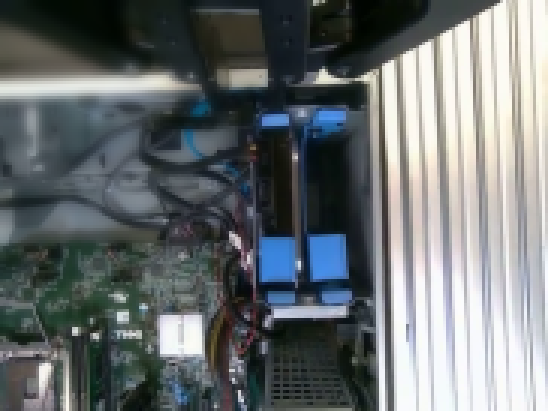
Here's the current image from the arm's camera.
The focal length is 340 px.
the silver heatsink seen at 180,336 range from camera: 33 cm
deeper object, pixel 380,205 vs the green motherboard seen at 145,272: the green motherboard seen at 145,272
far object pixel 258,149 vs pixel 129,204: pixel 129,204
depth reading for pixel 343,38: 10 cm
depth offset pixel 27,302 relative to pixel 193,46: 25 cm
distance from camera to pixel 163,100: 21 cm
